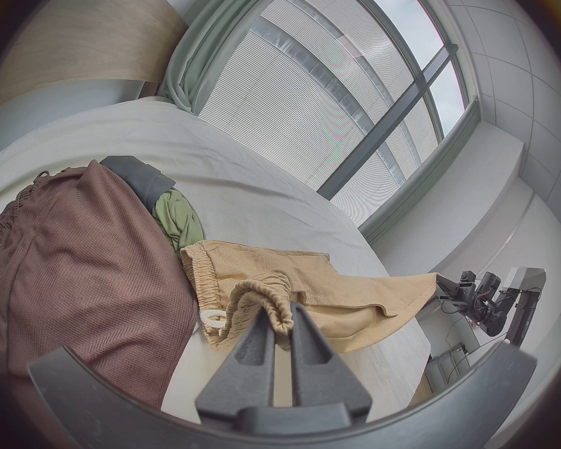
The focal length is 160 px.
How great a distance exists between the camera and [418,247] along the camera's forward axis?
1566 mm

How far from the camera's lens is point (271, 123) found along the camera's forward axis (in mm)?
1054

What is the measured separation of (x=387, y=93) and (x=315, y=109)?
30.00 inches

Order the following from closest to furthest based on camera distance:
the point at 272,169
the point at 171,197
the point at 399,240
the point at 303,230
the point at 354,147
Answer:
the point at 171,197, the point at 303,230, the point at 272,169, the point at 354,147, the point at 399,240

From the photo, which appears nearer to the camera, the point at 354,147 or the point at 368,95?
the point at 368,95

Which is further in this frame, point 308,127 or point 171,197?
point 308,127

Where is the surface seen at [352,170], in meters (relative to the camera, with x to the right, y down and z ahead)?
(0.675, -0.505, 1.371)

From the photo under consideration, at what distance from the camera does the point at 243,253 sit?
0.283 m

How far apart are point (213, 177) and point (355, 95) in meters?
1.366

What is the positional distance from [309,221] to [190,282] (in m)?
0.578

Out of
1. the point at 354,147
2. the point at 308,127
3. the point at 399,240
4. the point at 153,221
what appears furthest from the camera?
the point at 399,240

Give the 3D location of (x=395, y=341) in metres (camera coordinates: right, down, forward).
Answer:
(0.429, 0.442, 0.429)

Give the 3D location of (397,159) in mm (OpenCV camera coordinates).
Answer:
(1251, -684, 1383)

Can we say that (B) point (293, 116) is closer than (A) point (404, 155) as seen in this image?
Yes

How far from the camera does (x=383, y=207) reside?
169.1 cm

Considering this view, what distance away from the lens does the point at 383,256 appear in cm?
188.9

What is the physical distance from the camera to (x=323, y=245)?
0.621 metres

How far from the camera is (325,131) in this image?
118.7cm

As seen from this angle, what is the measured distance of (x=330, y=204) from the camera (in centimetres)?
141.3

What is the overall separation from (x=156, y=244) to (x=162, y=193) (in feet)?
0.324

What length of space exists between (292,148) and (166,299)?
1.318 m

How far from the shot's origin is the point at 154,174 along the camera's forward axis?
233 mm

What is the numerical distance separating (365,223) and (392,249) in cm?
56.4
